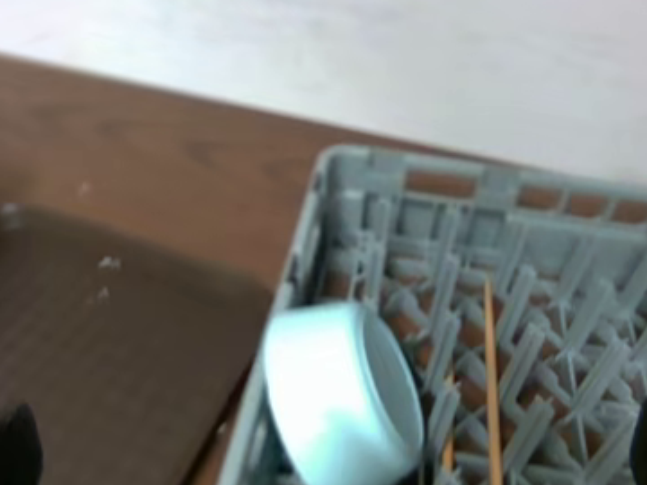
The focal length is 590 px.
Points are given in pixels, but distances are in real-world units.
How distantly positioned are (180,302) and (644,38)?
0.48 m

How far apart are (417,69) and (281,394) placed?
1.411 ft

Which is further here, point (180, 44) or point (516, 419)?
point (180, 44)

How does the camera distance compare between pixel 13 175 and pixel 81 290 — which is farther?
pixel 13 175

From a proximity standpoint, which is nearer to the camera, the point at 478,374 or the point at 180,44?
the point at 478,374

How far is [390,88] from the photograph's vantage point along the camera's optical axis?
25.10 inches

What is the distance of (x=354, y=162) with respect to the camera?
484 millimetres

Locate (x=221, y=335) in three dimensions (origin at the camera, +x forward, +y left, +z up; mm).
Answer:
(457, 78, -72)

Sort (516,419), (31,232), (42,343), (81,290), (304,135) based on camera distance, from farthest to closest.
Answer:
(304,135)
(31,232)
(81,290)
(42,343)
(516,419)

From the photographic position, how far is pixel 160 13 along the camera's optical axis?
0.67 m

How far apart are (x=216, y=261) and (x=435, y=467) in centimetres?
25.4

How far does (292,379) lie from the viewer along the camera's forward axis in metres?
0.30

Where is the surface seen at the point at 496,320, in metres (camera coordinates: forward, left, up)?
(0.474, -0.142, -0.064)

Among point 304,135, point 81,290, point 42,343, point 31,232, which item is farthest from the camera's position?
point 304,135

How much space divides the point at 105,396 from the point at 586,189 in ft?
1.31

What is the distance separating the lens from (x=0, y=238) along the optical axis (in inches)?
20.62

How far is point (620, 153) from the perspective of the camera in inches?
23.73

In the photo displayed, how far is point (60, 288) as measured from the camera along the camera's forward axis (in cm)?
48.3

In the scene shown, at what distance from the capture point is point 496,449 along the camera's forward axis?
376 mm

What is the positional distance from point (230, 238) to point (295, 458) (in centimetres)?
28.9

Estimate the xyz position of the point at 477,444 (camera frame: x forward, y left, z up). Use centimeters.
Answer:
(39.1, -10.4, -13.6)

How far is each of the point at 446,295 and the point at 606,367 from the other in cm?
12.3

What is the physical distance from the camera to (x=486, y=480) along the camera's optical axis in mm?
374
